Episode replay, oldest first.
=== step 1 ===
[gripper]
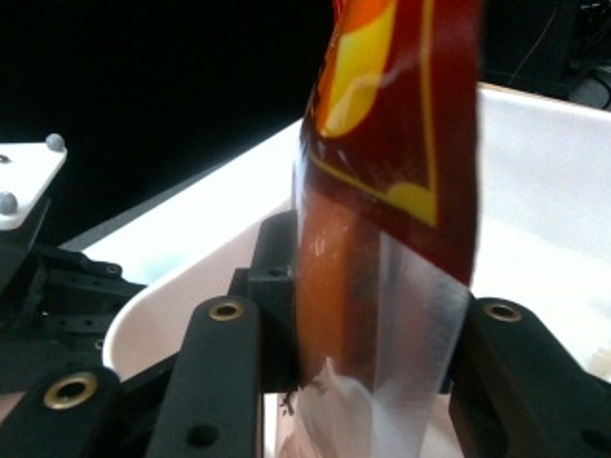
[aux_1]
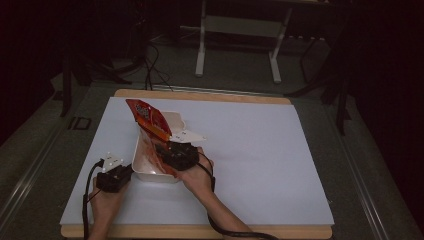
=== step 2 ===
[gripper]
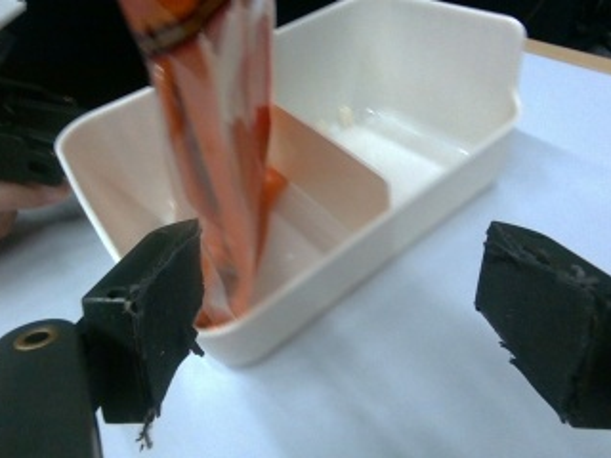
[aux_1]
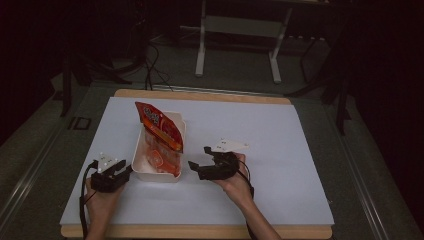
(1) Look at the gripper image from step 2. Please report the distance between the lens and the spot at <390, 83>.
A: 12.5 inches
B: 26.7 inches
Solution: A: 12.5 inches
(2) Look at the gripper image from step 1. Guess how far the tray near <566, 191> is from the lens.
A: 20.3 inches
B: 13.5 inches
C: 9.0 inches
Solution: C: 9.0 inches
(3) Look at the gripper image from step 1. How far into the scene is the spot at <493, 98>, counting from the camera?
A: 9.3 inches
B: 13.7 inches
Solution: A: 9.3 inches
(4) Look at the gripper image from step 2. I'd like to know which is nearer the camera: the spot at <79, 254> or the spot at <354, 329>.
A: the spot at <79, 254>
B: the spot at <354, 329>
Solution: B: the spot at <354, 329>
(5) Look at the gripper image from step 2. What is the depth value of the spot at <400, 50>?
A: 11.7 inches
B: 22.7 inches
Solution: A: 11.7 inches
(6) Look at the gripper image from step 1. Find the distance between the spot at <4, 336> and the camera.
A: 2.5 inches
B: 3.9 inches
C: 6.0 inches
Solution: C: 6.0 inches
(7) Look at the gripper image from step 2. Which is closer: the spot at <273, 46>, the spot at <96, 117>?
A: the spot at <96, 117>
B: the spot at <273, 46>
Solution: A: the spot at <96, 117>
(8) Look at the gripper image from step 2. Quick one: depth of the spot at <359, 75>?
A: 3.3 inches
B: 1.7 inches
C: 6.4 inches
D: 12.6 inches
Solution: D: 12.6 inches
